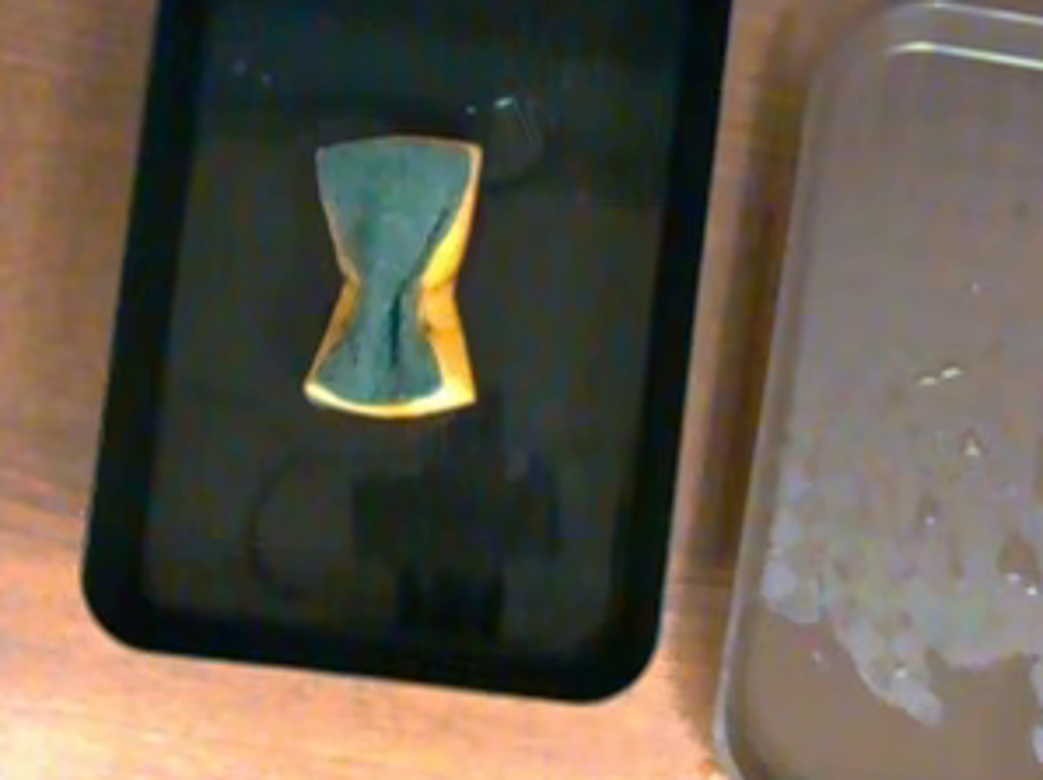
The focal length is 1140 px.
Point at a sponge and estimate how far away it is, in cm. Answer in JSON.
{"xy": [397, 180], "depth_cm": 37.9}
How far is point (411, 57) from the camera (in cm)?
41.1
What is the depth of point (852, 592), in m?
0.409
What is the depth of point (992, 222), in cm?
41.3
